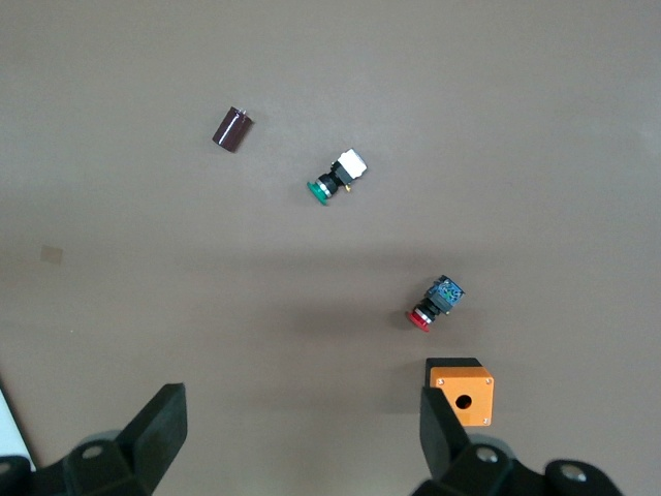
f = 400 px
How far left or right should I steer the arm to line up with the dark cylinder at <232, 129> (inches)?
Left: 5 in.
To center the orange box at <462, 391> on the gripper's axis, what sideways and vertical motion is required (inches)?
Right: 7 in; down: 7 in.
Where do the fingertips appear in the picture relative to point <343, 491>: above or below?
Above.
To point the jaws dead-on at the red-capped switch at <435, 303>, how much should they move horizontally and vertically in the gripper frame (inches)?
Right: 6 in; down: 2 in.
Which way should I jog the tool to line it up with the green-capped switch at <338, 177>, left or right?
Right.
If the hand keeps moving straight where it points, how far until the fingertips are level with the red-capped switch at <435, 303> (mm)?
378 mm.
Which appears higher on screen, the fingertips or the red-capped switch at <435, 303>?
The red-capped switch at <435, 303>.
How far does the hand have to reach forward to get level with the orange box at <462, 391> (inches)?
14 in.
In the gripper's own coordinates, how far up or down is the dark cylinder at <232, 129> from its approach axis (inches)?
Up: 7 in.
